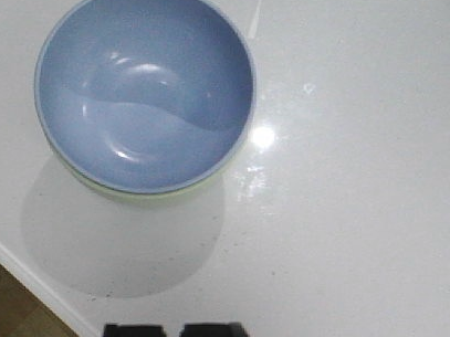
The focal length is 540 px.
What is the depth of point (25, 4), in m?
0.455
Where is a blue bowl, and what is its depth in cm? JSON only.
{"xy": [143, 79], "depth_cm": 39.3}
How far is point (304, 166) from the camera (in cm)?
39.8
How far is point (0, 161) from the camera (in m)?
0.399
